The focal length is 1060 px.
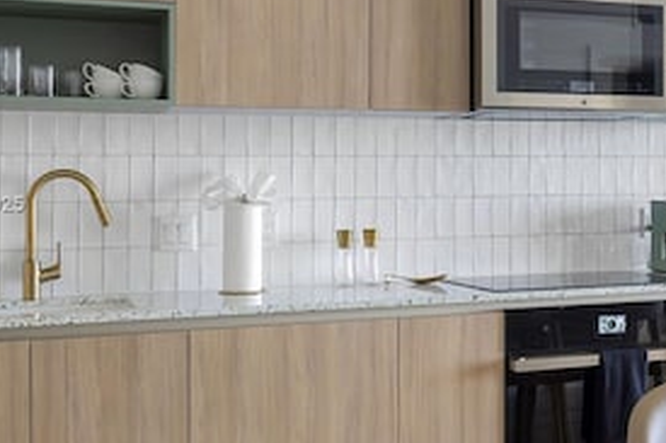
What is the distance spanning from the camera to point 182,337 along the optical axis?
2.99 metres

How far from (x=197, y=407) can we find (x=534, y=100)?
1.45m

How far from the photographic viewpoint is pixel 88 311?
3.05 meters

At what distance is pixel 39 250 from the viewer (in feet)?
11.4

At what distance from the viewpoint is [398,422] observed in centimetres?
317

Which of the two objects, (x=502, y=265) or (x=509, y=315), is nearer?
(x=509, y=315)

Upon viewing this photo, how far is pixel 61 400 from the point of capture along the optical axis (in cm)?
291

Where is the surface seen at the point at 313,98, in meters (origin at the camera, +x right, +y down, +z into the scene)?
(-0.06, -0.39, 3.35)

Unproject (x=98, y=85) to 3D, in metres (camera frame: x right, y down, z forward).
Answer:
(-0.69, -0.41, 3.30)

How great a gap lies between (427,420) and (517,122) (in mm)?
1282

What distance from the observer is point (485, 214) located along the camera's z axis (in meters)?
3.88

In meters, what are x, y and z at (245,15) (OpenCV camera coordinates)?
(-0.26, -0.63, 3.28)

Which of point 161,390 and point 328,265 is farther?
point 328,265

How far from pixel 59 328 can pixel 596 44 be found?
1.94 meters

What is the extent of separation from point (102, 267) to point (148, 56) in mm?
693

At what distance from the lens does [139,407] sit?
9.70 ft

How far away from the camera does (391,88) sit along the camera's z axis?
3.41 m

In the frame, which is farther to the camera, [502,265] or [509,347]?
[502,265]

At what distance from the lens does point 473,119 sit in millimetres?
3830

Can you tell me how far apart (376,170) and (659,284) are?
1.07 meters

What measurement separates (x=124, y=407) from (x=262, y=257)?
2.57 feet
